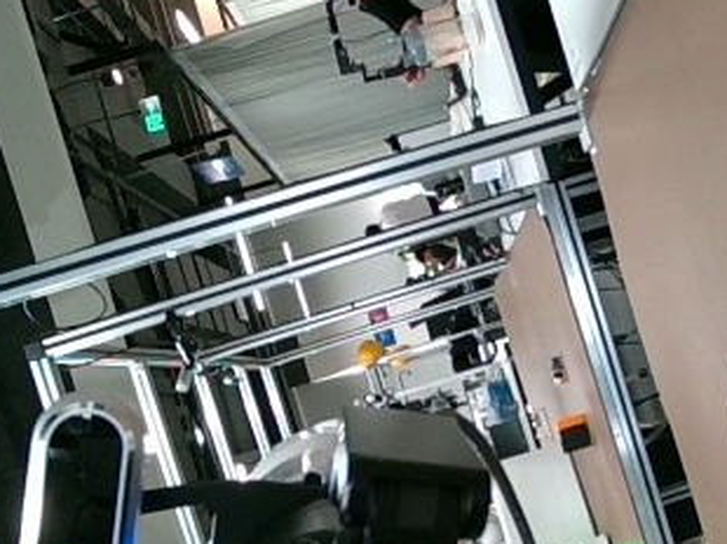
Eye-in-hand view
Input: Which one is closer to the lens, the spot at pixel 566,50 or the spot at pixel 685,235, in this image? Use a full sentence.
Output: Of the spot at pixel 566,50 and the spot at pixel 685,235, the one in front from the camera's view is the spot at pixel 685,235.
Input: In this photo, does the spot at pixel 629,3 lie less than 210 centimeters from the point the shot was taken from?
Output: Yes
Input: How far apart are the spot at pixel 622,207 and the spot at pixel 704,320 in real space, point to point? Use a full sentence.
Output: The estimated distance from the spot at pixel 704,320 to the spot at pixel 622,207 is 29.3 centimeters.
